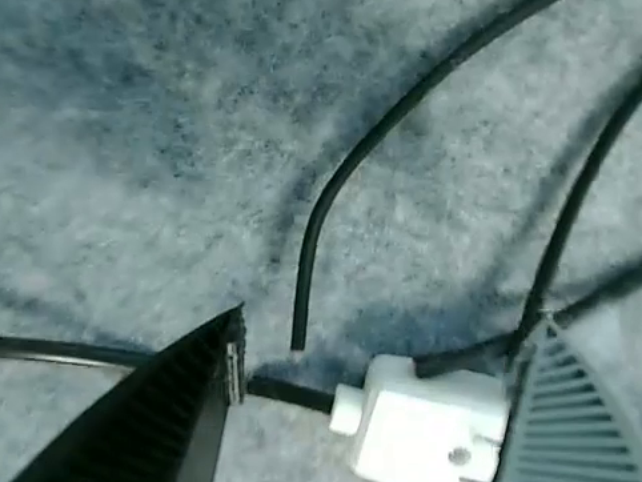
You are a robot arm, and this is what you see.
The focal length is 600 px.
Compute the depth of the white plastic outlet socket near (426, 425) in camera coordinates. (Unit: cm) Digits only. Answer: 14.9
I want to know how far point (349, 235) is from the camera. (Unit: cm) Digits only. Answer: 16.0
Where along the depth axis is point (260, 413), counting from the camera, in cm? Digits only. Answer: 16.3
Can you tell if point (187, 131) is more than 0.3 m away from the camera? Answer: No.
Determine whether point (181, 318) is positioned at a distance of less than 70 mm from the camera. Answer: No.
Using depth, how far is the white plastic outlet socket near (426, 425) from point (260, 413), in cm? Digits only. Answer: 4.5
